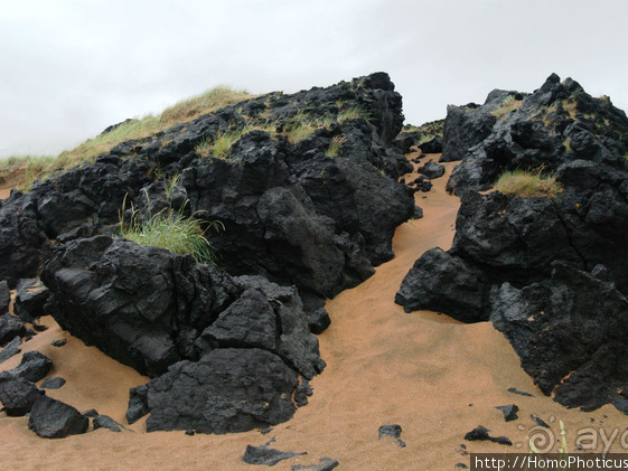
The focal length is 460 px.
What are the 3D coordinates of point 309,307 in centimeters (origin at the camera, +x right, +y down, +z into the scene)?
(-7, 111, 718)

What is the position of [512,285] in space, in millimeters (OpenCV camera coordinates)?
(2561, 652, 6111)

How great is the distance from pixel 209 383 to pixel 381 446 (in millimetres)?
1908

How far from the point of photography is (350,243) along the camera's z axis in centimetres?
804

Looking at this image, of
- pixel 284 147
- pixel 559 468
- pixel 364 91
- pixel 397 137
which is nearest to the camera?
pixel 559 468

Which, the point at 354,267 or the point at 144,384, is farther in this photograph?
the point at 354,267

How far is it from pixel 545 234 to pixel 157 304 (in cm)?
488

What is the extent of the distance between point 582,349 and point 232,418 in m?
3.51

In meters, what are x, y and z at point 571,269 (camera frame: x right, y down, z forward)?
(2.72, 0.35, 5.01)

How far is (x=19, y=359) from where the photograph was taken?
589cm

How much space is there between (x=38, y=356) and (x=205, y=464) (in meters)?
3.07

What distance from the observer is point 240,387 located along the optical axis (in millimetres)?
4714

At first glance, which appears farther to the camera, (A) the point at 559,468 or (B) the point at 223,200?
(B) the point at 223,200

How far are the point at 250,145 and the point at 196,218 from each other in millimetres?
2145

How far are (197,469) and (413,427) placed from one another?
182 cm

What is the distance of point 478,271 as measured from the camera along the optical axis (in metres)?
6.46

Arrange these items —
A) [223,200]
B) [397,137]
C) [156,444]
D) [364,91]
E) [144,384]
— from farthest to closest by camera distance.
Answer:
[397,137] → [364,91] → [223,200] → [144,384] → [156,444]

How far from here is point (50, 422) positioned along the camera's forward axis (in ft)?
14.0

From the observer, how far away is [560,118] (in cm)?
1016

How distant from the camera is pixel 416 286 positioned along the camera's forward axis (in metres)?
6.53

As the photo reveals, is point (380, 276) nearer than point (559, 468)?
No

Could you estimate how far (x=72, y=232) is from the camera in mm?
9858

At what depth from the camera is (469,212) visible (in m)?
7.06
